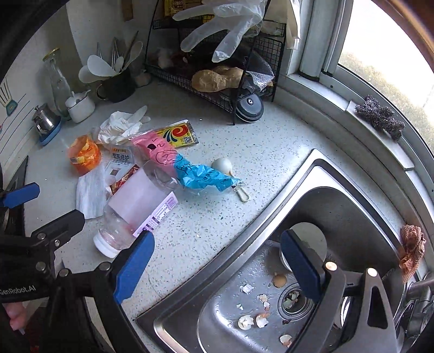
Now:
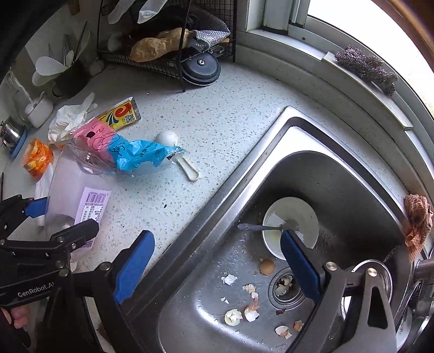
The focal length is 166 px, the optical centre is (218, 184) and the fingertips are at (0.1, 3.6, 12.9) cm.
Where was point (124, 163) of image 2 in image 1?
[189, 181]
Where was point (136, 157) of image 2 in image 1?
[200, 179]
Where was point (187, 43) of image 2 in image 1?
[242, 84]
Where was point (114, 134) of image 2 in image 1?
[175, 152]
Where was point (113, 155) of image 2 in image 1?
[178, 172]
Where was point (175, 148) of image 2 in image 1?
[238, 180]
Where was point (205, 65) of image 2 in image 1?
[253, 105]
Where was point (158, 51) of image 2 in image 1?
[219, 86]
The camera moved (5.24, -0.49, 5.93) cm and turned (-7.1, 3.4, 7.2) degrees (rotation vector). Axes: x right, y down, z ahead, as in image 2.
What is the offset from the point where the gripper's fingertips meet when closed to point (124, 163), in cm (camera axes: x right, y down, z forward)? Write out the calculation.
Same point in image 1: (189, 181)
Lens distortion: too large to triangulate
Estimated depth ≈ 15.9 cm
Right of the camera ≈ -10.1 cm
Down from the camera ≈ -2.3 cm
From the fingertips = (right, down, depth) − fingertips = (-10.1, -2.3, 15.9) − (0.1, 3.6, 12.9) = (-10.2, -5.9, 3.0) cm
If I closed now, would that point be between the fingertips? no
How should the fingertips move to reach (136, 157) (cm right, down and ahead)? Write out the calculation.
Same point in image 1: (200, 179)
Lens distortion: too large to triangulate
Estimated depth ≈ 16.4 cm
Right of the camera ≈ -8.9 cm
Down from the camera ≈ -2.9 cm
From the fingertips = (right, down, depth) − fingertips = (-8.9, -2.9, 16.4) − (0.1, 3.6, 12.9) = (-9.0, -6.5, 3.5) cm
If I closed now, would that point be between the fingertips? no
